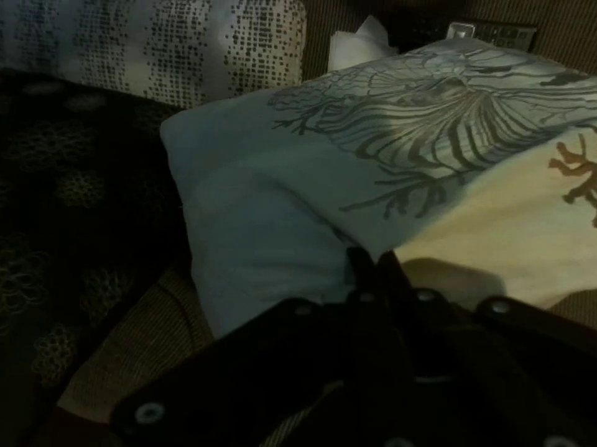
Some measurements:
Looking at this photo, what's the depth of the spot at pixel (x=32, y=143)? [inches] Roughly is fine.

It's 21 inches away.

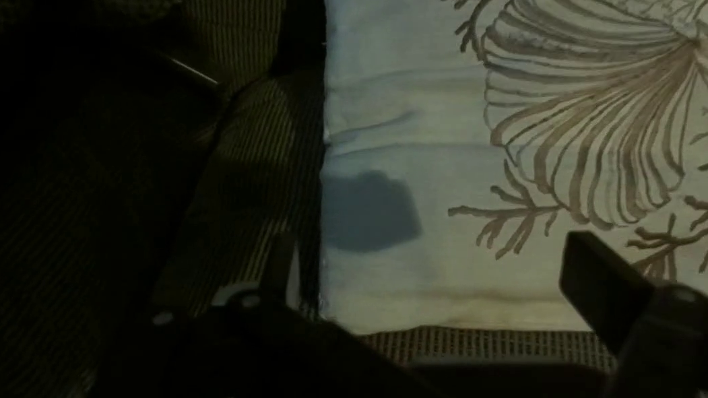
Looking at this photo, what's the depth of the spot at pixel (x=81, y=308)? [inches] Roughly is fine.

It's 13 inches away.

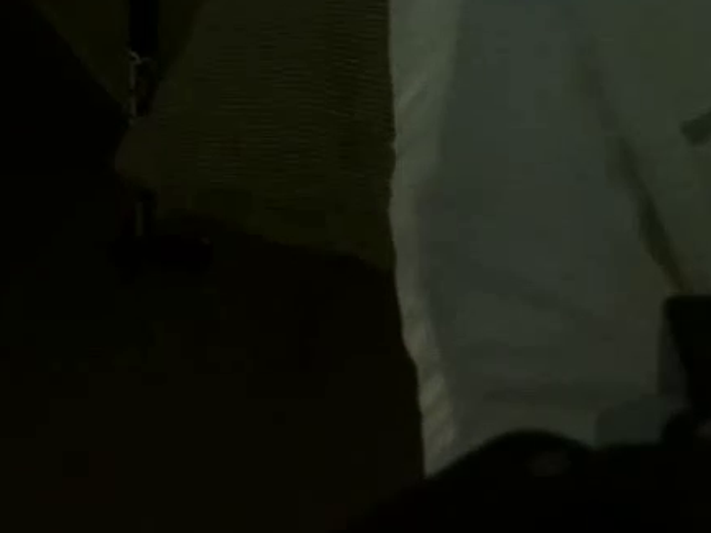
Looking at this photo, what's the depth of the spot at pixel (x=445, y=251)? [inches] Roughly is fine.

It's 7 inches away.

